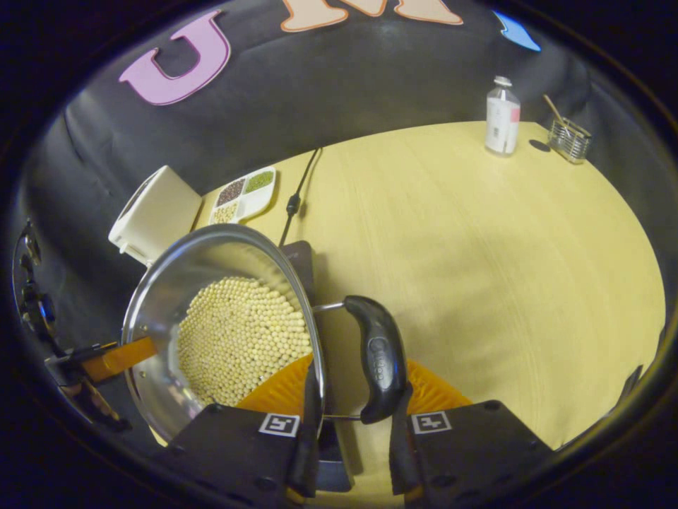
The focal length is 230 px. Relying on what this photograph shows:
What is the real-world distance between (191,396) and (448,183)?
498 mm

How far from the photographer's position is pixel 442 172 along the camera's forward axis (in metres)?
0.326

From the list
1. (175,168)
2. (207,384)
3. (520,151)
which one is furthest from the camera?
(175,168)

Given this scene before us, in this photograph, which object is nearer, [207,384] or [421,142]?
[207,384]

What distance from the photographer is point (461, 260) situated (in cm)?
24.2

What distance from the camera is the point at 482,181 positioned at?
0.961 ft

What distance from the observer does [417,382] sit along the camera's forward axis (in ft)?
0.306

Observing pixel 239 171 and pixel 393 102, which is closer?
pixel 393 102

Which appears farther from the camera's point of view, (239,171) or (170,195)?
(239,171)

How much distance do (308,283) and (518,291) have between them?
237 millimetres

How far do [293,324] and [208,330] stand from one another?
12.1cm

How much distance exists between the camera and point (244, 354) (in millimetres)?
197

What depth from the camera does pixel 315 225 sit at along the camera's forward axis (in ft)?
1.117

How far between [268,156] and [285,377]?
1.661ft

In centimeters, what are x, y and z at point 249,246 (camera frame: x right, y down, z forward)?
(-7.6, -0.8, 18.1)

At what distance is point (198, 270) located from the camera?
225 millimetres

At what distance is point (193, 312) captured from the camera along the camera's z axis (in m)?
0.238

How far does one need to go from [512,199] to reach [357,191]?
9.84 inches

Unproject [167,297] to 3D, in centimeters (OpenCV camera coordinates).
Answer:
(-21.5, 5.8, 21.8)

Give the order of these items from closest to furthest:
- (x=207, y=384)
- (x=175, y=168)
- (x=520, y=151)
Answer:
(x=207, y=384), (x=520, y=151), (x=175, y=168)

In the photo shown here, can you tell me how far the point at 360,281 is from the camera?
269 millimetres

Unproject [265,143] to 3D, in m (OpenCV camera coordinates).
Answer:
(-0.166, -0.278, 0.430)

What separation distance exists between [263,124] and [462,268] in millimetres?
471
